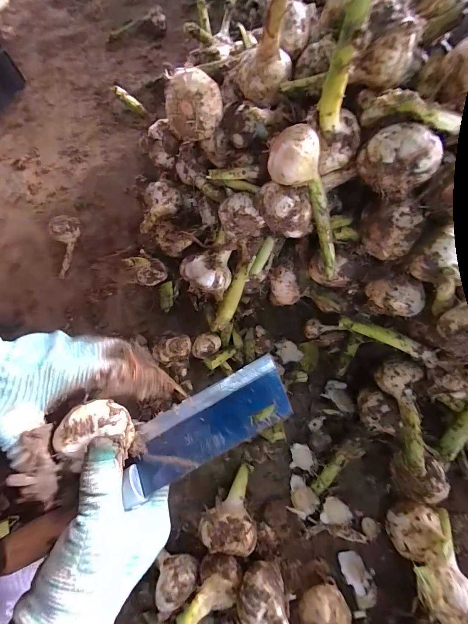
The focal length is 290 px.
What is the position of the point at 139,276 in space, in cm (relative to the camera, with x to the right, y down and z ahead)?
(-12.9, -4.8, 39.7)

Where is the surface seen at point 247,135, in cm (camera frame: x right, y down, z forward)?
(1.3, -17.2, 28.3)

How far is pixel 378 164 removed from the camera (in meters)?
0.230

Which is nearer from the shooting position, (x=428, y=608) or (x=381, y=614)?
(x=428, y=608)

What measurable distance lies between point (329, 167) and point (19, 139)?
53.4 cm

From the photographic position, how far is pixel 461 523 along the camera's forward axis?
1.080 ft

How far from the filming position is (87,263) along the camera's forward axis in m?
0.433

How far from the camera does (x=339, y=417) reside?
0.361 meters

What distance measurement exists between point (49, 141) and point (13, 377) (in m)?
0.476

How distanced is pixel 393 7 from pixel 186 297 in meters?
0.336

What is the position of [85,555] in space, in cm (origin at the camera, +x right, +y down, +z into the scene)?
(-8.5, 13.9, 16.8)

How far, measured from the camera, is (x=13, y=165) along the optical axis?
1.582ft

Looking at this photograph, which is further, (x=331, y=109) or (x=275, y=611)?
(x=275, y=611)

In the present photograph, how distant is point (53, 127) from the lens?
50.1 centimetres

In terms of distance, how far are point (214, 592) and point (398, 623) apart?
0.635 feet

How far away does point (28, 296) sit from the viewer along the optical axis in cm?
42.0

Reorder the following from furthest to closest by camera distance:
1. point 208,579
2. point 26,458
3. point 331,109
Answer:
point 208,579, point 331,109, point 26,458

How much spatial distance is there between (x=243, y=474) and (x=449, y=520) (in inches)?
9.10

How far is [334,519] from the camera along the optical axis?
1.057 feet

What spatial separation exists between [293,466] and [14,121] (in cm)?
69.4

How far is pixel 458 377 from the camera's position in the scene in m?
0.272

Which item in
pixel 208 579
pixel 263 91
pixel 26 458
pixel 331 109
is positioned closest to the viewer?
pixel 26 458

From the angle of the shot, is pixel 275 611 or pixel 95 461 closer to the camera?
pixel 95 461
